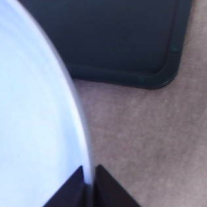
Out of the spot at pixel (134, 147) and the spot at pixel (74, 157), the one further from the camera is the spot at pixel (134, 147).
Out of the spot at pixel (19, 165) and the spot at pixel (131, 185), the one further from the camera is the spot at pixel (131, 185).
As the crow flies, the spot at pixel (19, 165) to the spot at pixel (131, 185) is 137 mm.
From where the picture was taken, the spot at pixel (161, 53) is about 284 mm away.
